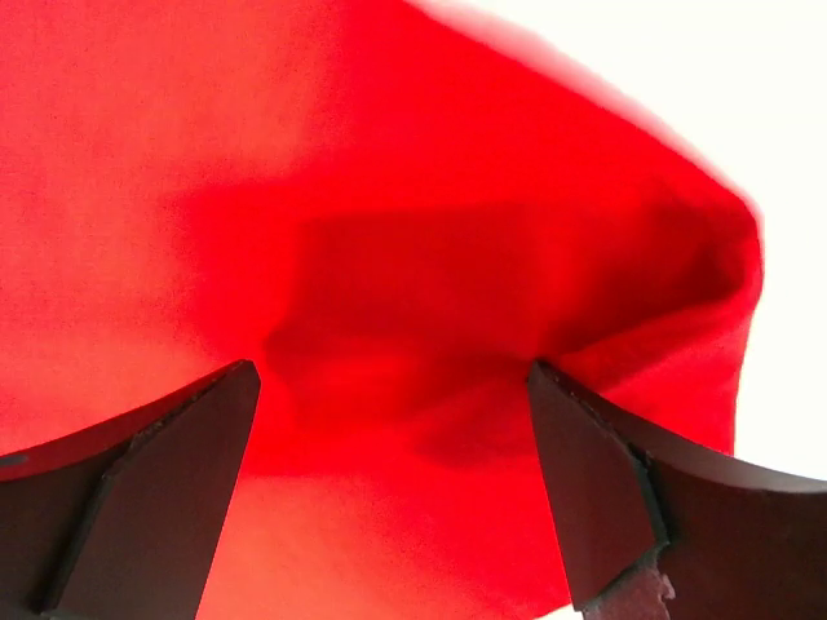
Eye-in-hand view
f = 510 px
To grab the red cloth at (326, 190), do I steer left or right?
Answer: Left
What's the distance from my viewpoint to the red cloth at (326, 190)?
Answer: 12.2 cm
